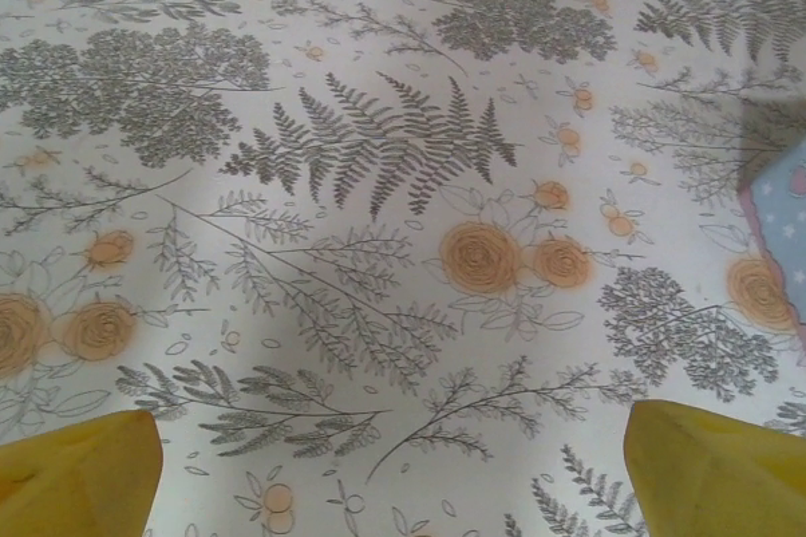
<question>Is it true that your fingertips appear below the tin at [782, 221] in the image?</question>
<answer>Yes</answer>
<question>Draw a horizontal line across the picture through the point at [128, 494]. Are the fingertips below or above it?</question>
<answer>Above</answer>
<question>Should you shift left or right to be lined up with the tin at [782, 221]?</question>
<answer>Right</answer>
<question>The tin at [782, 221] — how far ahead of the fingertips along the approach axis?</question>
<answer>17.7 cm</answer>
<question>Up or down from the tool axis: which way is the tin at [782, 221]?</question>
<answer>Down</answer>
